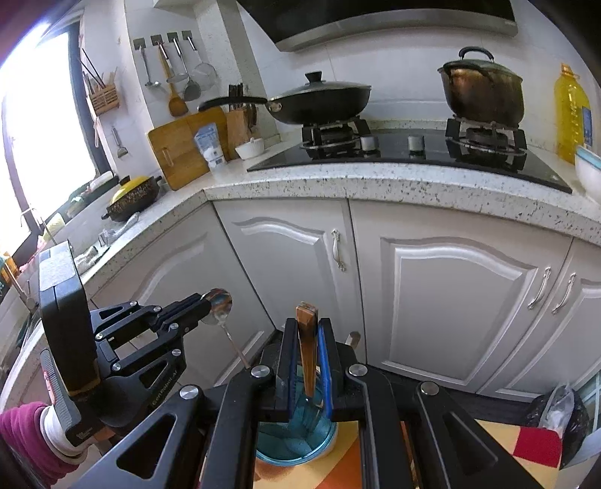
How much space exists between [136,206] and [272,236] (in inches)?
22.64

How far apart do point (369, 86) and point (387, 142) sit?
199mm

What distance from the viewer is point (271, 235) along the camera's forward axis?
24.12 inches

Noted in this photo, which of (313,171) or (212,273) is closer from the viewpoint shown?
(313,171)

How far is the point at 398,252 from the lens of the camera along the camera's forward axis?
427 millimetres

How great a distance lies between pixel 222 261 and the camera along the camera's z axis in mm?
752

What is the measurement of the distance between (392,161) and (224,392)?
42.7 cm

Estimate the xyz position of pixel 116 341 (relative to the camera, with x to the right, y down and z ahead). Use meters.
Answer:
(-0.160, 0.064, 0.143)

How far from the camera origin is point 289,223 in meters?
0.54

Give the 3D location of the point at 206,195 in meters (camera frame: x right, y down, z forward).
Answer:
(-0.283, -0.210, 0.618)

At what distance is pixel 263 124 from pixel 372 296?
876 millimetres

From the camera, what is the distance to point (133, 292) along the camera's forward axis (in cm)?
50.6

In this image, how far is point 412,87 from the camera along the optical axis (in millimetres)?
571

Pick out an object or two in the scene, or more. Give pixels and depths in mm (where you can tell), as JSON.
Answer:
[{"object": "wooden-handled fork", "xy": [306, 339], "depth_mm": 120}, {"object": "speckled counter", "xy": [376, 188], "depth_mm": 341}, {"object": "spoon", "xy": [220, 303], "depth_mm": 217}, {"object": "blue glass cup", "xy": [297, 440]}]

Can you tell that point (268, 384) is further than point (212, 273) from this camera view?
No

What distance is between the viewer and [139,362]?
0.418ft

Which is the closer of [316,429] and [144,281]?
[316,429]

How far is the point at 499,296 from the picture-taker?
1.092 ft
